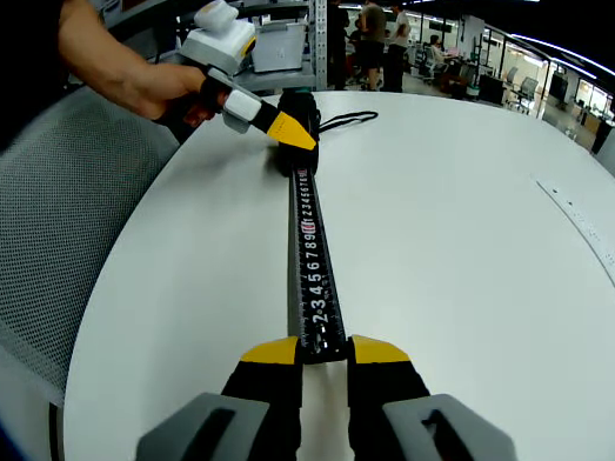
measured distance the blade seen at <306, 241> to the case seen at <303, 111>:
14.9 centimeters
camera depth of the point at <392, 193>:
24.6 centimeters
the point at <235, 142> camera depth:
36.1 centimeters
distance from the point at <199, 105> to the point at <347, 300>:
25.4 centimeters
range to the blade seen at <306, 241>:
17.4 centimeters
viewer distance to the case seen at <303, 111>:
24.1 centimeters
